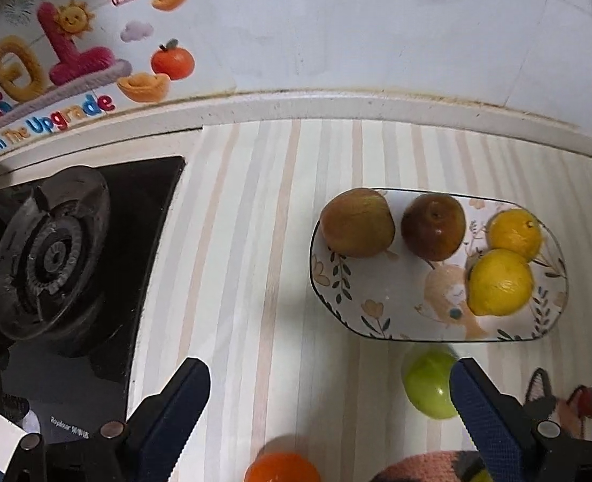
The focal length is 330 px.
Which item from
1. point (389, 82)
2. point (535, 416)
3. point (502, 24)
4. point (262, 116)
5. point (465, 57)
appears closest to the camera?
point (535, 416)

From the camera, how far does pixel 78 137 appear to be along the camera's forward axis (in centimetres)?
46.9

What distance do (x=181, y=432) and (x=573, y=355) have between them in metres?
0.384

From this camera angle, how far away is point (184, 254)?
360 millimetres

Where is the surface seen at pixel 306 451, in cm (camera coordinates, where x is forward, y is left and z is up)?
(25.1, -0.6, -18.7)

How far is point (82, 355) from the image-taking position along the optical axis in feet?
1.021

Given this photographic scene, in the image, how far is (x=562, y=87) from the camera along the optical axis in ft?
0.992

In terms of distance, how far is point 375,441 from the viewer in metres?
0.247

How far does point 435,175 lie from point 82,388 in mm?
496

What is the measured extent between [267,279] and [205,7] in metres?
0.321

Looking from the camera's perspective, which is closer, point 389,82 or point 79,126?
point 389,82

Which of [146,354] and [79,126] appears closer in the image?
[146,354]

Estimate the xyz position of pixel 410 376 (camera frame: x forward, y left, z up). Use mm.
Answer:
(240, -93, -110)

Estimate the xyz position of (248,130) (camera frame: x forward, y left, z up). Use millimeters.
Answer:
(442, 69, 156)

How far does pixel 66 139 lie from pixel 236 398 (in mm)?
530

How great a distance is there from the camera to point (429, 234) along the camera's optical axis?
27.7 centimetres

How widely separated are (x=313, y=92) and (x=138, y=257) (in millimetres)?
303

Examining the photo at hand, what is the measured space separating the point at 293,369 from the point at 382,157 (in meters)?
0.272

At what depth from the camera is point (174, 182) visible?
1.351 feet

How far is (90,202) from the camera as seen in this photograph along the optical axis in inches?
13.70

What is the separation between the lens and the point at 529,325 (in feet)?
0.846

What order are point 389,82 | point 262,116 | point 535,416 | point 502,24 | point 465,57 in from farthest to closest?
point 262,116
point 389,82
point 465,57
point 502,24
point 535,416

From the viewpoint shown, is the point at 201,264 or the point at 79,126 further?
the point at 79,126
